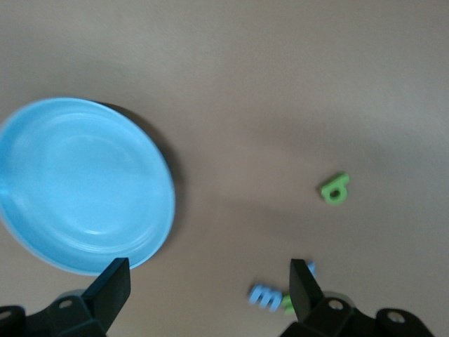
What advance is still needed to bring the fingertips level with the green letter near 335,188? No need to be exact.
~12 cm
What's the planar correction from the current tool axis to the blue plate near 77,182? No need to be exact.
left: 16 cm and up: 4 cm
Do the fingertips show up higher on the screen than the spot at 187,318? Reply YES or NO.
YES
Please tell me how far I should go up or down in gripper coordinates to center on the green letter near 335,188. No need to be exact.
up: 3 cm
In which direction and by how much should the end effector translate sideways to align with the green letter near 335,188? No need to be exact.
right: 12 cm
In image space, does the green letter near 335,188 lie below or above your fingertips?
above
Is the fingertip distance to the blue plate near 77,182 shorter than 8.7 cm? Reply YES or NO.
NO
